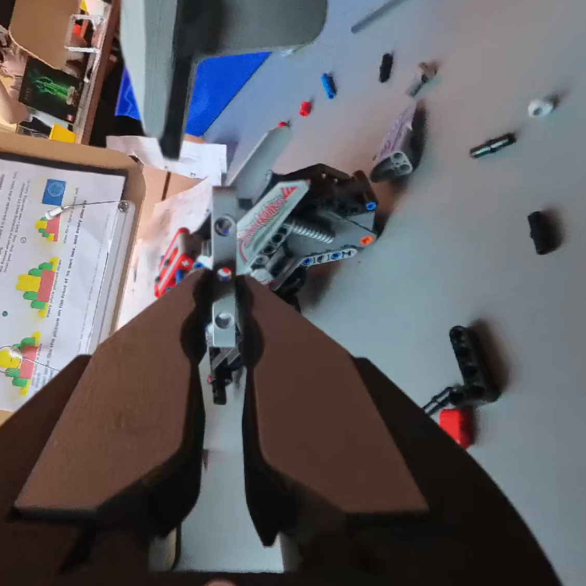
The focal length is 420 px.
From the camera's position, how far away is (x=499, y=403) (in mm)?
171

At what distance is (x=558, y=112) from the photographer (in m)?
0.19

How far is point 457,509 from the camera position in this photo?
0.07m

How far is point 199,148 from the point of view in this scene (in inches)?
19.33

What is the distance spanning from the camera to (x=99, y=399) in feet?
0.25

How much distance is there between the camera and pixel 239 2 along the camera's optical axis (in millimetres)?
149

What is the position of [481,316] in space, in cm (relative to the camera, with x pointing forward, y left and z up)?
(18.6, -7.4, -1.1)

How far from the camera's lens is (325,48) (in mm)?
333

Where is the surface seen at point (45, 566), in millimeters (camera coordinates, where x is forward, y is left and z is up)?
(50, 34, -38)

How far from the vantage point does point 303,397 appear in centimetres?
8.5

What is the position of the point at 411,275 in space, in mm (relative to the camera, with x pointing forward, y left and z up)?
(218, -54, 7)

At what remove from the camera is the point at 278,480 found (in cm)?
6.8
